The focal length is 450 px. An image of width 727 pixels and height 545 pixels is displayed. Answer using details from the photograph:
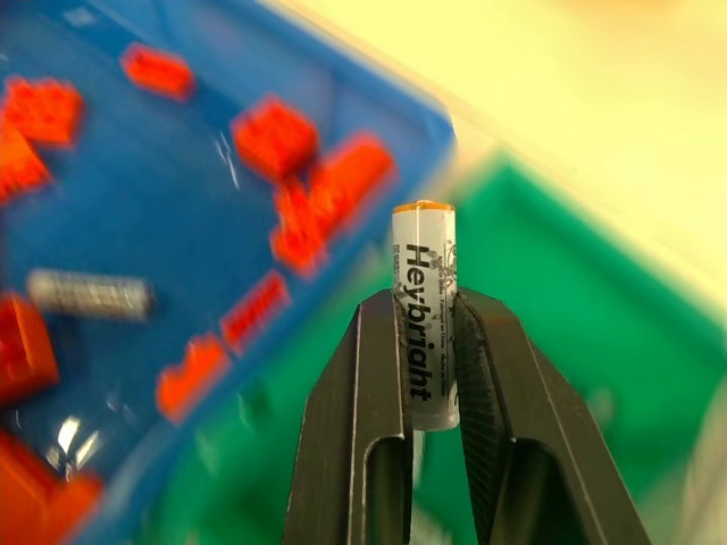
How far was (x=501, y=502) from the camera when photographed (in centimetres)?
6.2

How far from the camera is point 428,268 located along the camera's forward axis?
9.0 cm

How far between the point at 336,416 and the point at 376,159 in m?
0.160

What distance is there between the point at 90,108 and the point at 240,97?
3.17 inches

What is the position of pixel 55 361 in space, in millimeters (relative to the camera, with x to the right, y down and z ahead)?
(-118, 35, 173)

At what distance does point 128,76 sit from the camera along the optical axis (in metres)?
0.242

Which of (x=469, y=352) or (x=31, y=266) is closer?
(x=469, y=352)

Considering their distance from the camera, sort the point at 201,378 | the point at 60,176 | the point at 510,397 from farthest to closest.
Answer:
the point at 60,176 > the point at 201,378 > the point at 510,397

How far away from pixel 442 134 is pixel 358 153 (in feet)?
0.146

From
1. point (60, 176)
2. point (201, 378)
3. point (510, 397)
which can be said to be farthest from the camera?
point (60, 176)

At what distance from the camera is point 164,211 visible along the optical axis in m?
0.214

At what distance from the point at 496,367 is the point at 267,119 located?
17.8cm

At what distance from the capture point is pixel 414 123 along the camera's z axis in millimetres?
221

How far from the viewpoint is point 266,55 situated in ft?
0.764

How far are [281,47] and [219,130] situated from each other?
0.179 ft

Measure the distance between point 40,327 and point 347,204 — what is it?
0.133 metres

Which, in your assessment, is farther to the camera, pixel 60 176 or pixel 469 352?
pixel 60 176

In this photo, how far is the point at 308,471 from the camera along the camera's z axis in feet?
0.181

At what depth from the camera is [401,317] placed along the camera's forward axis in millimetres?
84

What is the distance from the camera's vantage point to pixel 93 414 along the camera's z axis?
0.167 m

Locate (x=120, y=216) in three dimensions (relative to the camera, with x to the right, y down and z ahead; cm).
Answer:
(-11.1, -2.6, 20.9)

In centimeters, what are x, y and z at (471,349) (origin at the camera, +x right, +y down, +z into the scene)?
(1.9, 1.3, 7.5)

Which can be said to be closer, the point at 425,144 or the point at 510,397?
the point at 510,397
